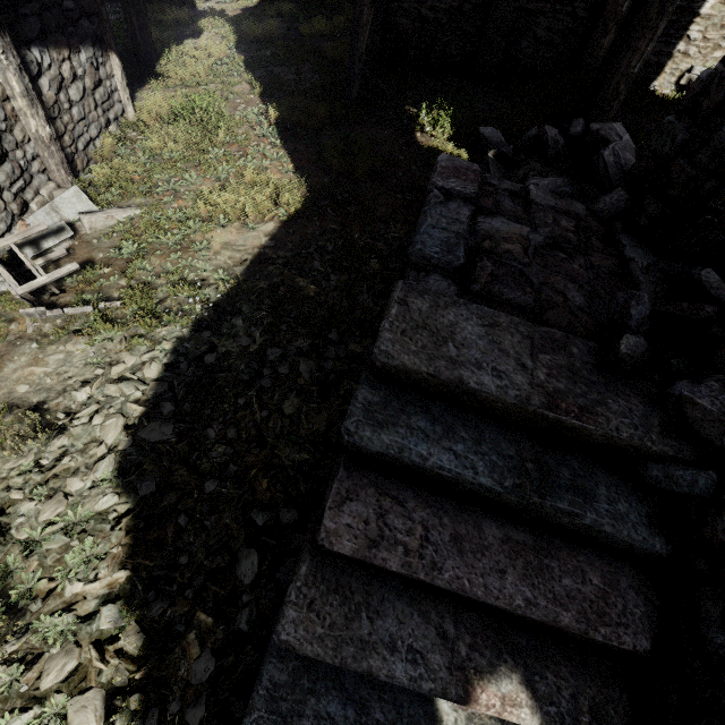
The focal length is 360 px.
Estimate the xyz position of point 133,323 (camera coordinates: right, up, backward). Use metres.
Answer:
(-2.49, 0.42, -3.94)

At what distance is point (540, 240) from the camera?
382 centimetres

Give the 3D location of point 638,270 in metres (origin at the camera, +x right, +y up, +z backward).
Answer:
(2.81, 0.94, -3.70)

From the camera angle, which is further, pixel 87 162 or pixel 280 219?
pixel 87 162

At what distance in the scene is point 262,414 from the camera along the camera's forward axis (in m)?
3.49

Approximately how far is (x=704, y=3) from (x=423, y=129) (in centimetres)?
627

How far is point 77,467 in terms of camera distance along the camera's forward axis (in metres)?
3.09

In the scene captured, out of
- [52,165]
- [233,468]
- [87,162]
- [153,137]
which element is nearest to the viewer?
[233,468]

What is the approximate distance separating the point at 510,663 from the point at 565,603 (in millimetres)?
538

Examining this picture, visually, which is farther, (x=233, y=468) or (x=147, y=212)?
(x=147, y=212)

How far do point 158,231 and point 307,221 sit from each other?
78.4 inches

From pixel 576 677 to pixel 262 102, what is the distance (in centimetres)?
923

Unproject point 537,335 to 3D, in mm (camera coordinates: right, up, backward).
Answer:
(1370, 208, -2838)

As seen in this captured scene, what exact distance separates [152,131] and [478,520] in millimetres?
7636

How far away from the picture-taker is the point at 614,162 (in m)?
4.86

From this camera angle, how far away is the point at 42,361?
362cm

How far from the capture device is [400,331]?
258 centimetres

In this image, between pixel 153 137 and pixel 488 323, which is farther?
pixel 153 137

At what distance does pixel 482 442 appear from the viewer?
2527 millimetres

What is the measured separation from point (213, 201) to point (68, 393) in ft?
10.3

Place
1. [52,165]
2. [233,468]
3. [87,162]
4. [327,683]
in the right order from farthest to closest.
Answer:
[87,162]
[52,165]
[233,468]
[327,683]

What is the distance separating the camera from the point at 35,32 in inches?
171

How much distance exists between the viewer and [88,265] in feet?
14.4
